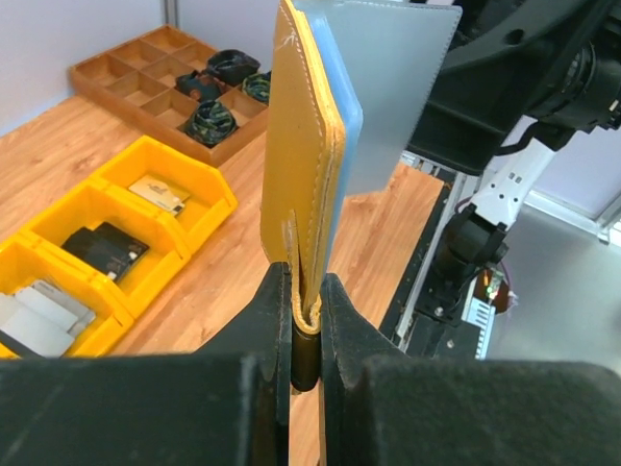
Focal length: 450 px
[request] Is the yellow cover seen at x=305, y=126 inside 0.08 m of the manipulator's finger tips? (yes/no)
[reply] yes
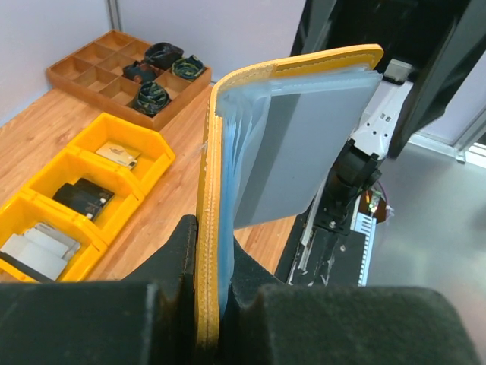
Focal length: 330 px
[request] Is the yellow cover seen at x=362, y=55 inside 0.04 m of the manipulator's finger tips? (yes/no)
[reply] no
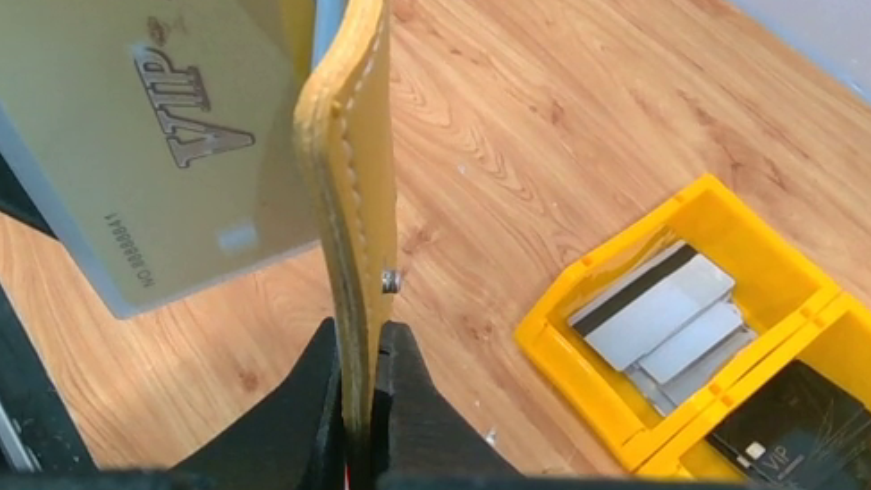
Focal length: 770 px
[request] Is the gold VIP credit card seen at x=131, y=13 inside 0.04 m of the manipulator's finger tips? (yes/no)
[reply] no
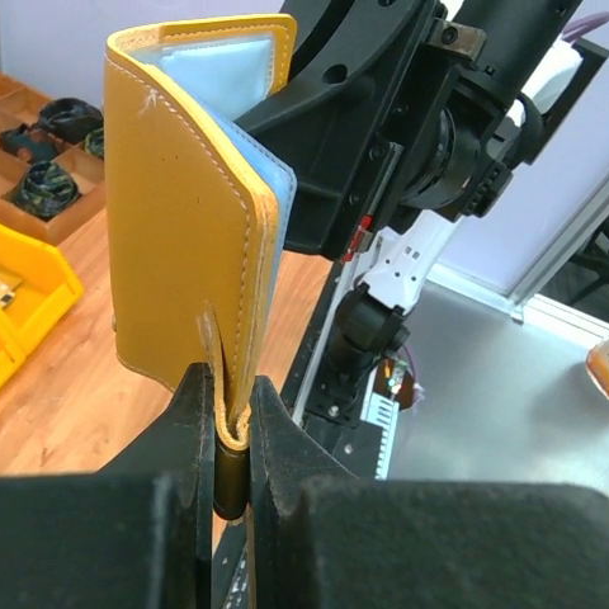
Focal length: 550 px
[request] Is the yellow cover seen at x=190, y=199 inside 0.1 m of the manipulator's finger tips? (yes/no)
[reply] yes
